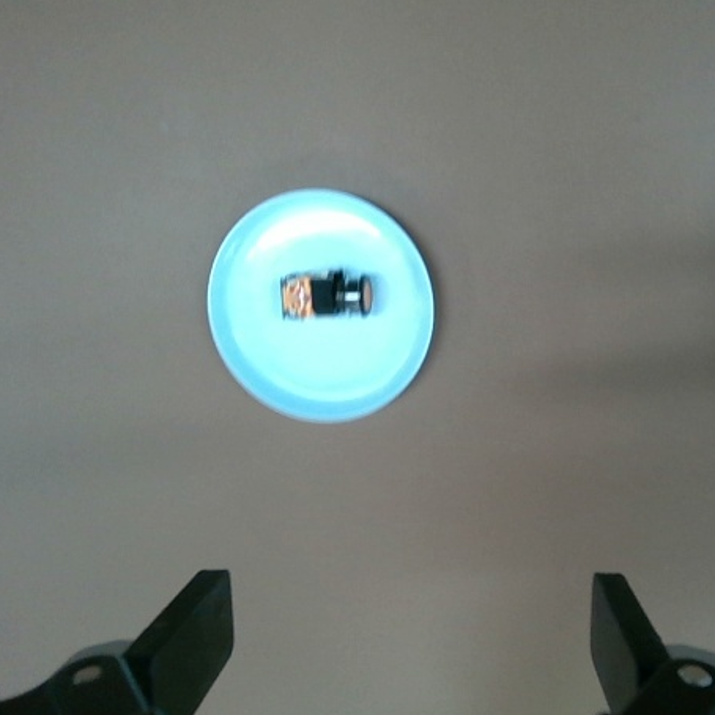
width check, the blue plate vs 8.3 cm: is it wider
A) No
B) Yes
B) Yes

